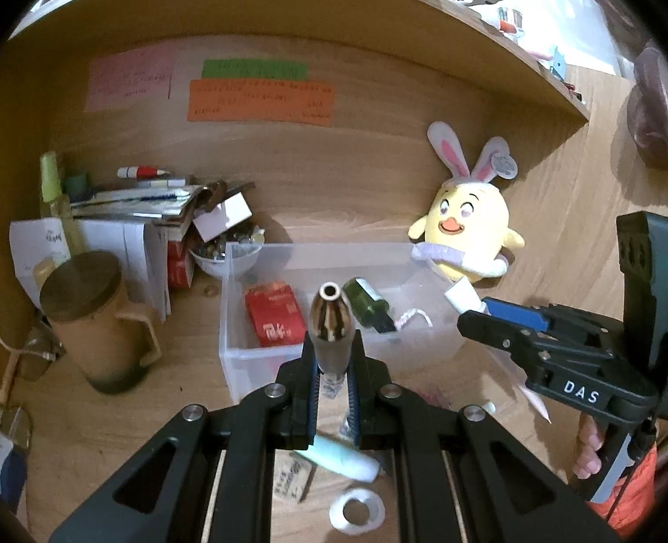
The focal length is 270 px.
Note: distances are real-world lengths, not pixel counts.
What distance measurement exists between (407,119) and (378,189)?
0.133 metres

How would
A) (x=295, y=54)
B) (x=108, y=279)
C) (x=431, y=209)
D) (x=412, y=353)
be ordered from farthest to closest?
(x=431, y=209)
(x=295, y=54)
(x=412, y=353)
(x=108, y=279)

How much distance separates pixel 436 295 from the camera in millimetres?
329

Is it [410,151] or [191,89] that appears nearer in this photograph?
[191,89]

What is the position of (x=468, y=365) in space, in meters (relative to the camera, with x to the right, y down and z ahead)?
(0.168, 0.117, 0.292)

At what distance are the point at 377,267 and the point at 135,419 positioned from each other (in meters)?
0.354

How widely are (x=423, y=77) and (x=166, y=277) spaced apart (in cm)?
48.1

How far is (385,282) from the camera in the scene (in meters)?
0.401

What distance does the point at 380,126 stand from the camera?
37.9cm

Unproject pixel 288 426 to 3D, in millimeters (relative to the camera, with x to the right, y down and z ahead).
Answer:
(-13, 45, 68)

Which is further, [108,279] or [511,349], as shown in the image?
[108,279]

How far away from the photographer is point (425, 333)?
0.234 meters

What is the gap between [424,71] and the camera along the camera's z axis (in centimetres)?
33.4

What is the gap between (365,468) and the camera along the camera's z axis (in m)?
0.171

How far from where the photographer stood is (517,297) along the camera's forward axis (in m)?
0.408

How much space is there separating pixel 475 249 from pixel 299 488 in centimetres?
38.2

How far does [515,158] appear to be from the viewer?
0.375 m
